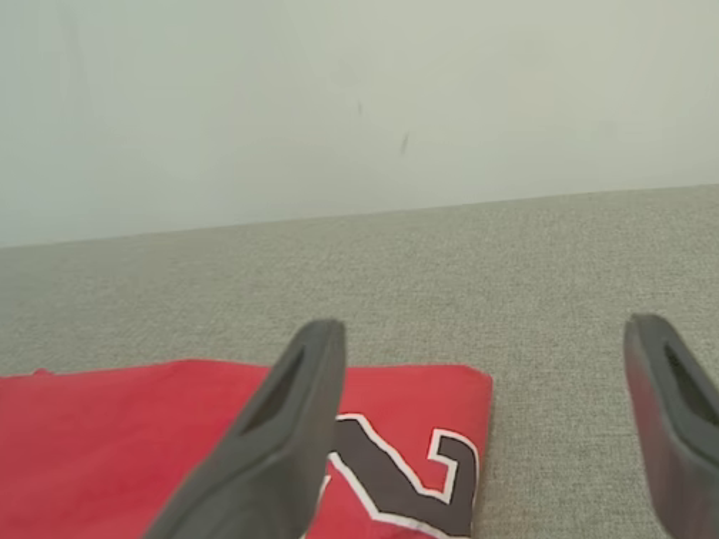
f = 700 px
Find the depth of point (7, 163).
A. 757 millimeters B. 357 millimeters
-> A
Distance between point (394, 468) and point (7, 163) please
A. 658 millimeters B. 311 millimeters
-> A
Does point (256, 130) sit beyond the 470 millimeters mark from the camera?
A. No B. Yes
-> B
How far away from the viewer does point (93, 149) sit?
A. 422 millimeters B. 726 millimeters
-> B
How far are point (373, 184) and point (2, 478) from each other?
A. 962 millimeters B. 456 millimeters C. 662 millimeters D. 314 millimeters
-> B
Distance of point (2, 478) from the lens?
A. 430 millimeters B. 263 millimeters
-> B
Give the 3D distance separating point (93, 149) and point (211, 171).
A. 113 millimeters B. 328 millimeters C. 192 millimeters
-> A
